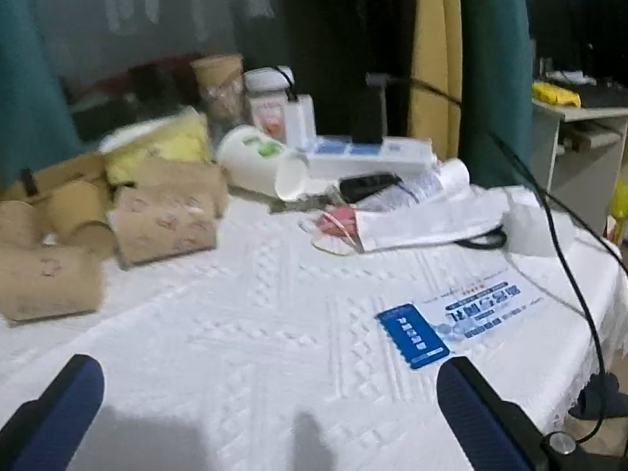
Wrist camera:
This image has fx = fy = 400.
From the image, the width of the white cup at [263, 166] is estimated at 59 mm.
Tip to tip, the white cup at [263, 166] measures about 103 mm.
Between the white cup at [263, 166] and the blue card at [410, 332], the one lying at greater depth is the white cup.
